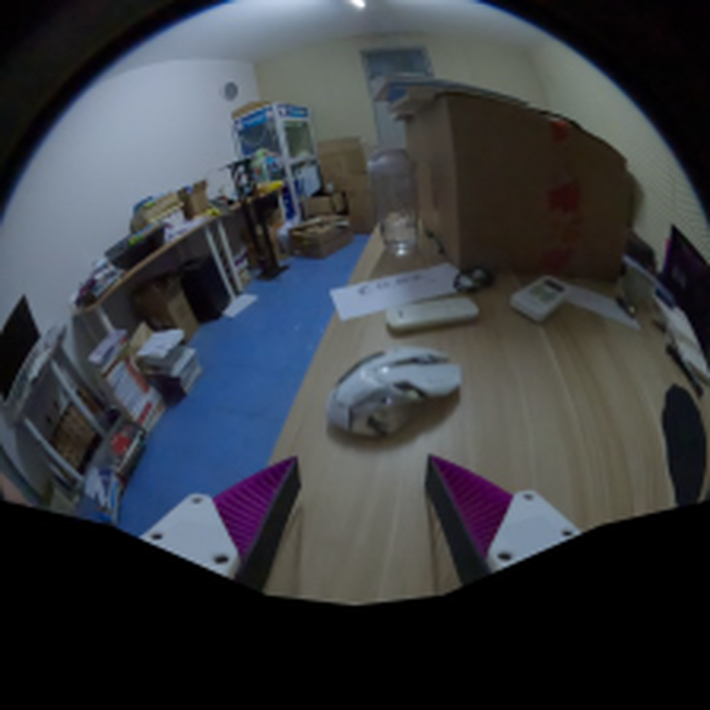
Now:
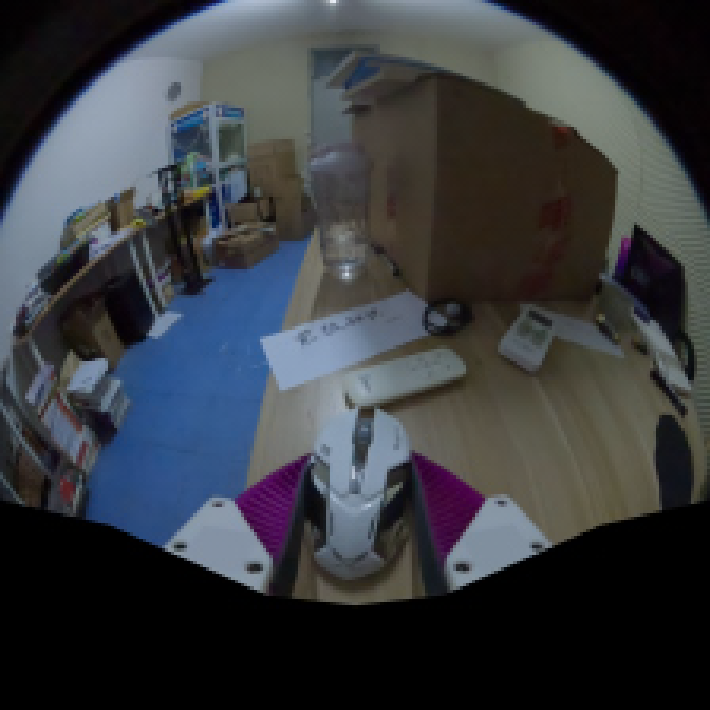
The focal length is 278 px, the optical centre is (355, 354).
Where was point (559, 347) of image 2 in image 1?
[569, 308]
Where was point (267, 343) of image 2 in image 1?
[335, 293]
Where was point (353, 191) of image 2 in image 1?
[401, 186]
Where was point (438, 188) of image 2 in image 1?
[459, 180]
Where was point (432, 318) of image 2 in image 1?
[461, 280]
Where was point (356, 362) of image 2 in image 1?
[398, 305]
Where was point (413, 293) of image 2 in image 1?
[451, 264]
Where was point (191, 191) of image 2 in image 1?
[264, 185]
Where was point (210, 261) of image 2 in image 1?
[286, 250]
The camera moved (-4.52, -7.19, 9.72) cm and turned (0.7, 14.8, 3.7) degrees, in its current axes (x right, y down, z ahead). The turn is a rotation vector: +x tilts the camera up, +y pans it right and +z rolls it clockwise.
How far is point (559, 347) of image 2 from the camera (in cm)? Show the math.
In image 1: (569, 308)
Lens distortion: too large to triangulate
Depth: about 29.7 cm
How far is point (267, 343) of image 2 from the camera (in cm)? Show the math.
In image 1: (335, 293)
Lens distortion: small
With the camera's turn undone = (335, 293) rotated by (-0.7, -14.8, -3.7) degrees = (256, 297)
Disparity in y = 297 - 343 = -46 px
Pixels from centre = 297 - 354 = -57 px
Depth = (focal length * move down - pixels from centre * move ahead) / disparity = (278 * (-7.19) - (-57) * 9.72) / (-46) = (-1998.82 - (-554.04)) / (-46) = -1444.78 / (-46) = 31.4 cm
